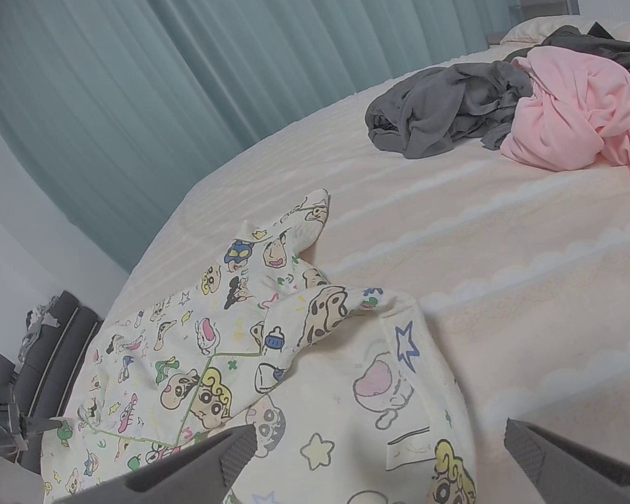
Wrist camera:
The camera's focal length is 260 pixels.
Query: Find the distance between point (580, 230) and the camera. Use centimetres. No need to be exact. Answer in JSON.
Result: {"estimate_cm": 13}
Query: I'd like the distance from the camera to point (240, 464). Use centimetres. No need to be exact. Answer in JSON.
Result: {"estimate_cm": 8}
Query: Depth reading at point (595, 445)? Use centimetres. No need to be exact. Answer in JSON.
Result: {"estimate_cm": 5}
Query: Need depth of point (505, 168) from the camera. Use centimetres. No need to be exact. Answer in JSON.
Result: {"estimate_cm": 22}
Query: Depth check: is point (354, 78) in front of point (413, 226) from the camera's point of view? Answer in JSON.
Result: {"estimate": false}
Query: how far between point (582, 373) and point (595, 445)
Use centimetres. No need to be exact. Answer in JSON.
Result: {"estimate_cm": 4}
